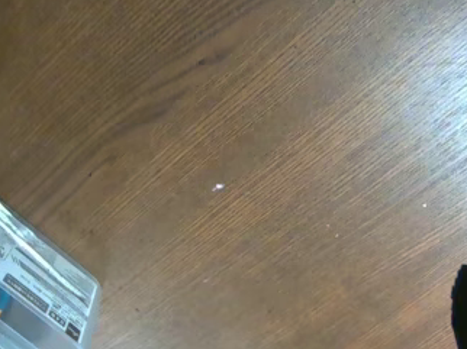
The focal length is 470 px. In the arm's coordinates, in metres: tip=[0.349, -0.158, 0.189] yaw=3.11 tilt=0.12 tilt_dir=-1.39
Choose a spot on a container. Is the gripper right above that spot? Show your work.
Container: at (29, 288)
Spot straight below the gripper: (202, 85)
Gap right in the image ≈ -0.098 m
Gap up in the image ≈ -0.110 m
Image right, in the arm's axes = (cos(yaw), sin(yaw)) = (cos(3.11), sin(3.11)) = (-1.000, 0.032)
Image up, in the arm's axes = (-sin(yaw), cos(yaw)) = (-0.032, -1.000)
Move = gap right × image right + gap up × image up = -0.098 × (-1.000, 0.032) + (-0.110) × (-0.032, -1.000) = (0.102, 0.107) m
Target = tip + move = (0.349, -0.158) + (0.102, 0.107) = (0.451, -0.051) m
Length of the move = √(0.102² + 0.107²) = 0.148 m
Lined up (within 0.02 m)? 0.148 ≥ 0.02, so no
